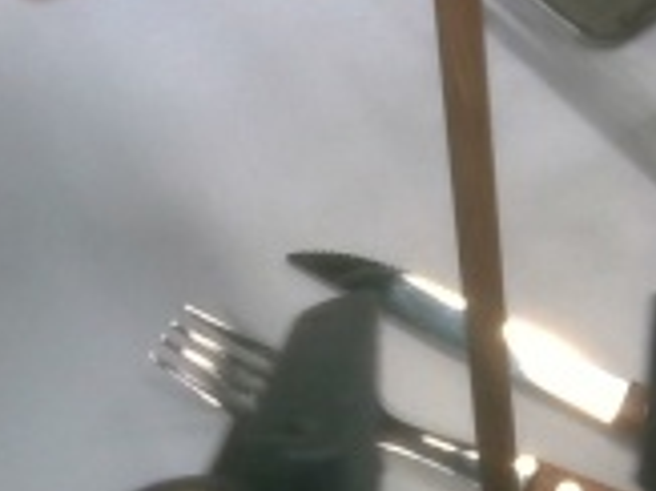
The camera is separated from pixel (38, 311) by 11 in.
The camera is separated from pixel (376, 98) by 12 in.
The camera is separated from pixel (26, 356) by 11 in.
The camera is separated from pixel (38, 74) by 13 in.
